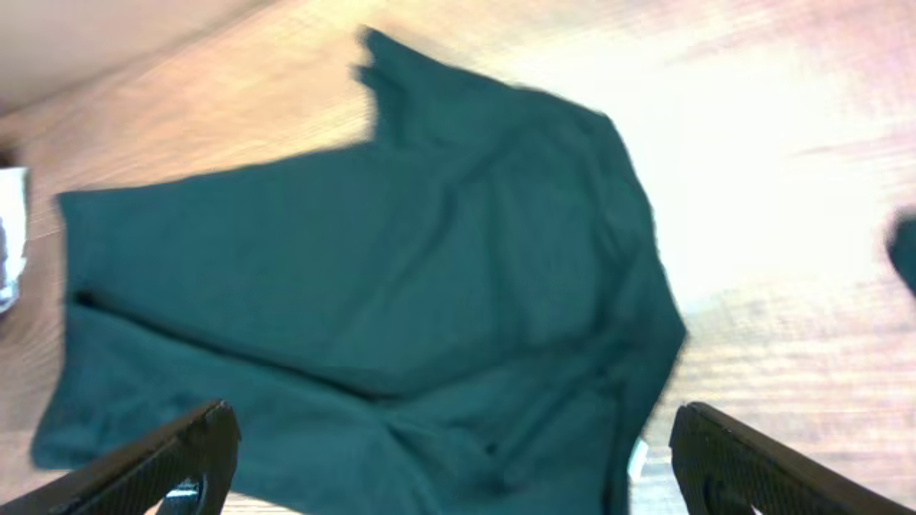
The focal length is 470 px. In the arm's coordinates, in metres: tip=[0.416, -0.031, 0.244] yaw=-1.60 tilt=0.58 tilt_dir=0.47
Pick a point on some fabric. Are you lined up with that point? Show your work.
Fabric: pixel (395, 288)
Going straight down, the gripper lands at: (558, 331)
Gap right in the image ≈ -0.129 m
Gap up in the image ≈ 0.029 m
Image right, in the arm's axes = (cos(yaw), sin(yaw)) = (cos(-1.60), sin(-1.60)) = (-0.029, -1.000)
Image up, in the arm's axes = (-sin(yaw), cos(yaw)) = (1.000, -0.029)
Move = gap right × image right + gap up × image up = -0.129 × (-0.029, -1.000) + 0.029 × (1.000, -0.029) = (0.033, 0.128) m
New position = tip + move = (0.416, -0.031) + (0.033, 0.128) = (0.449, 0.097) m
Distance to move = √(0.033² + 0.128²) = 0.132 m
Lined up (within 0.02 m)? 0.132 ≥ 0.02, so no
